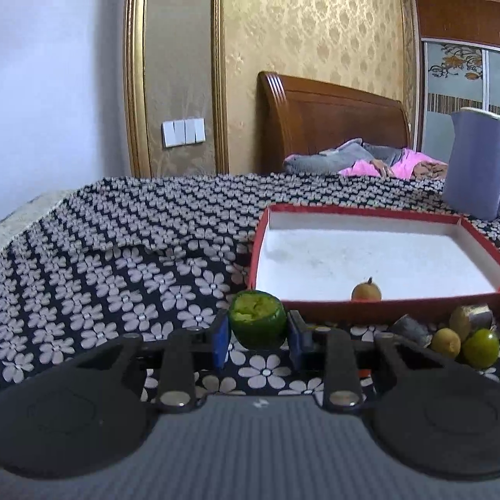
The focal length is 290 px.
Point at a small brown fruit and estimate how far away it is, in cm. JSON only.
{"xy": [368, 290], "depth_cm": 24.4}
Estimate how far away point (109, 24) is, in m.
0.670
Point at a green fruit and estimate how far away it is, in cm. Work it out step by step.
Pixel: (257, 316)
Opposite edges: (257, 290), (257, 349)
Size in pixels = 349 - 290 = 59 px
True size ≈ 2.8 cm
Depth = focal length * true size / size in pixels = 290 * 2.8 / 59 = 13.8 cm
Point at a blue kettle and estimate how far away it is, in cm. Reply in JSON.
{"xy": [476, 188], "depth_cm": 46.6}
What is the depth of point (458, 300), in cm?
21.3
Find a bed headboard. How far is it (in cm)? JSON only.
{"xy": [308, 116], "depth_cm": 131.9}
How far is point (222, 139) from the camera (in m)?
1.086
